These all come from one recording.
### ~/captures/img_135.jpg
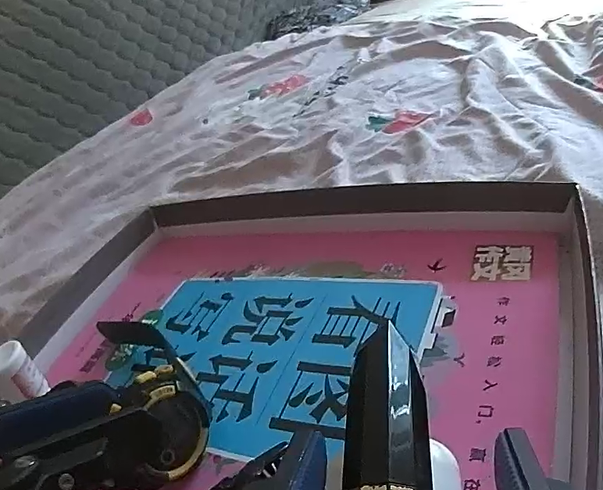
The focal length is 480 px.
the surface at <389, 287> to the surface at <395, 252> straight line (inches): 1.3
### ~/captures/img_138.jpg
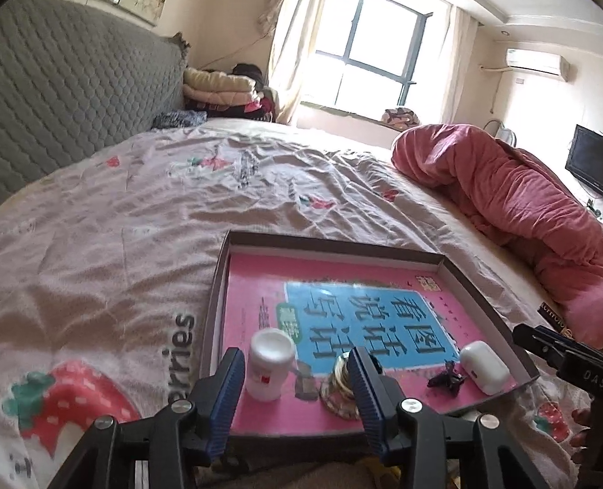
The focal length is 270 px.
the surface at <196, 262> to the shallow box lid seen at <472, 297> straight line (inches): 13.1
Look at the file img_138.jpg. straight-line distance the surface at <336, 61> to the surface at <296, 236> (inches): 137.4
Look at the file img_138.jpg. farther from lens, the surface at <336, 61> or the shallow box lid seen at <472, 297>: surface at <336, 61>
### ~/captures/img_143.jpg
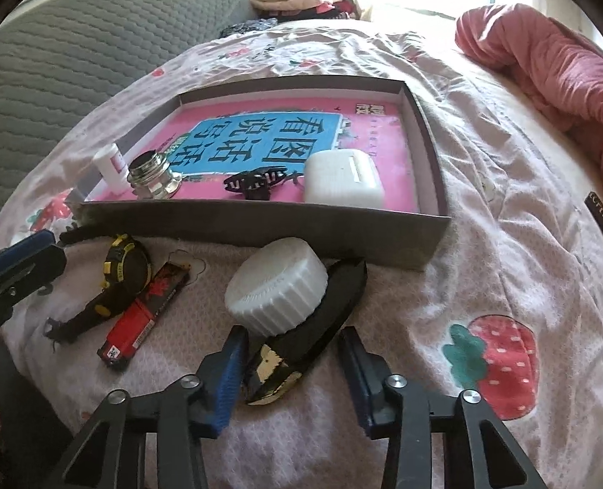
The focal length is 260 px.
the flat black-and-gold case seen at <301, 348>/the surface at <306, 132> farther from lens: surface at <306, 132>
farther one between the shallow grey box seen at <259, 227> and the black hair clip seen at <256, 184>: black hair clip
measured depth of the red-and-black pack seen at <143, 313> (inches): 4.9
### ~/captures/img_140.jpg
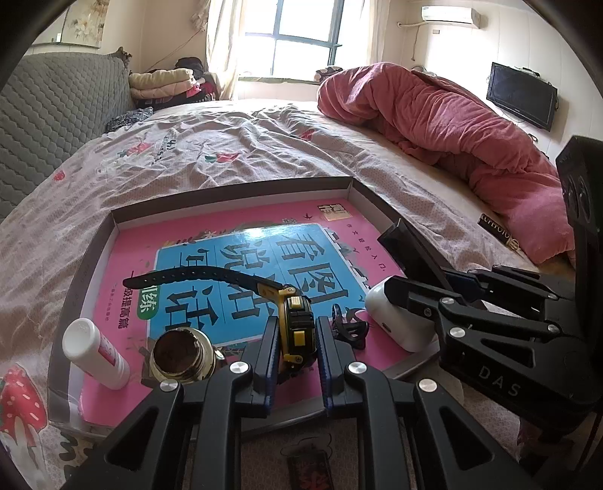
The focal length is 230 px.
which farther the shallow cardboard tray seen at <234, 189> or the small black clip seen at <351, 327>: shallow cardboard tray
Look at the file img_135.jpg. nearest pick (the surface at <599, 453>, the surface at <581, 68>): surface at <599, 453>
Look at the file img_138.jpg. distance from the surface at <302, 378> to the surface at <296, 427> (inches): 1.6
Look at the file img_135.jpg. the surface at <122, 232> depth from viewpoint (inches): 13.5
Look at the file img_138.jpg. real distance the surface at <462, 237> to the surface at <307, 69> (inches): 91.8
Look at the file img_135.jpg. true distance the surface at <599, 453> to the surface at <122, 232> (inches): 12.9
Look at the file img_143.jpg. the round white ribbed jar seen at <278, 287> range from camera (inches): 3.9
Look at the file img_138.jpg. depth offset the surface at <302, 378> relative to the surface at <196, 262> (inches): -3.9
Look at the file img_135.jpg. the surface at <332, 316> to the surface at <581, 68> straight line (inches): 19.5
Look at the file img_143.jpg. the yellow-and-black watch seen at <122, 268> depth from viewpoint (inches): 4.9
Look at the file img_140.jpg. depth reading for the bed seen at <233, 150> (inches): 16.0
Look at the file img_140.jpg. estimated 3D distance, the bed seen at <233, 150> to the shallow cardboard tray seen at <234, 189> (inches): 8.9
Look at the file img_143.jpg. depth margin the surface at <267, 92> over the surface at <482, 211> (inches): 5.1
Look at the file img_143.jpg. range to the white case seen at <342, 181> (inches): 5.2
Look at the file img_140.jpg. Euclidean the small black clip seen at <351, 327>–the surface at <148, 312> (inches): 5.7
